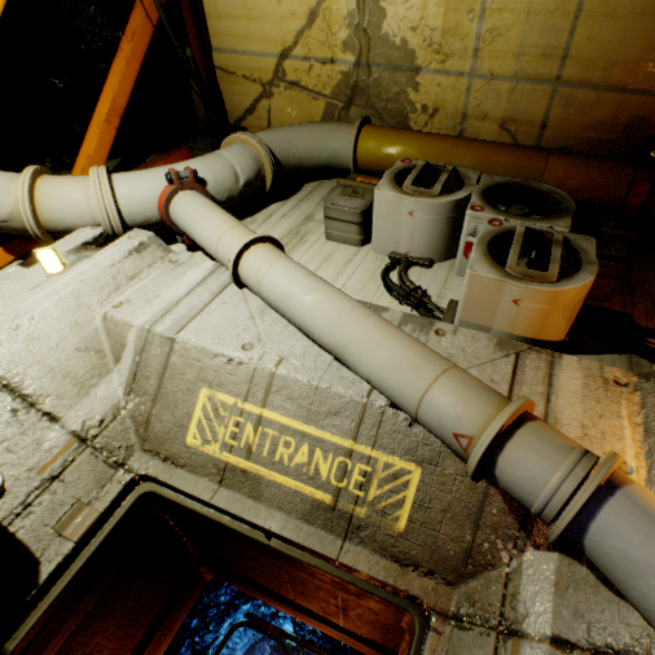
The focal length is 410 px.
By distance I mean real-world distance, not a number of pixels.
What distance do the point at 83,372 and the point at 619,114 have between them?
17.6ft

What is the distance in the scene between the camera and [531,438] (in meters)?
1.69

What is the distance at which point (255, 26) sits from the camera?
527cm

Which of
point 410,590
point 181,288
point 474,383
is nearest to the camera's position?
point 474,383

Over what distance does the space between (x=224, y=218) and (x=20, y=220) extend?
5.58 feet

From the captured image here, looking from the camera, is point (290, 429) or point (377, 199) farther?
point (377, 199)

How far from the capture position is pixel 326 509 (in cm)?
236

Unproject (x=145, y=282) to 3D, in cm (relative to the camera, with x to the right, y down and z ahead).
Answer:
(-139, -33, 331)

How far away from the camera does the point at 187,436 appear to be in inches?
107

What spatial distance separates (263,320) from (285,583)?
2021mm

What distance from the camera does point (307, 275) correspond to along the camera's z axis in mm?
2758

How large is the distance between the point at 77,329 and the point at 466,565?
288 centimetres

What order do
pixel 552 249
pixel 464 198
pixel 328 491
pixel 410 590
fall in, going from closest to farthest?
1. pixel 410 590
2. pixel 328 491
3. pixel 552 249
4. pixel 464 198

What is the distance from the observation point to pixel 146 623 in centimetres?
325

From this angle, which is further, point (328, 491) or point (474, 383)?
point (328, 491)

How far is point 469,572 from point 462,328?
1.48 metres

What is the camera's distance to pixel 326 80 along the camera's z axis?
5282 millimetres

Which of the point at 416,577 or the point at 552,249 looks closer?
the point at 416,577

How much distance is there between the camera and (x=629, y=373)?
2430 mm

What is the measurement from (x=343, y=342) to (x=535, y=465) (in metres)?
1.16

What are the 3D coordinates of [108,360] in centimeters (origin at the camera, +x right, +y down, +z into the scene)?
(-151, 24, 297)

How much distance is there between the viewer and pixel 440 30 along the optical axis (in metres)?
4.44

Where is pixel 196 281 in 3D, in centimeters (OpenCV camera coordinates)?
(-101, -35, 330)
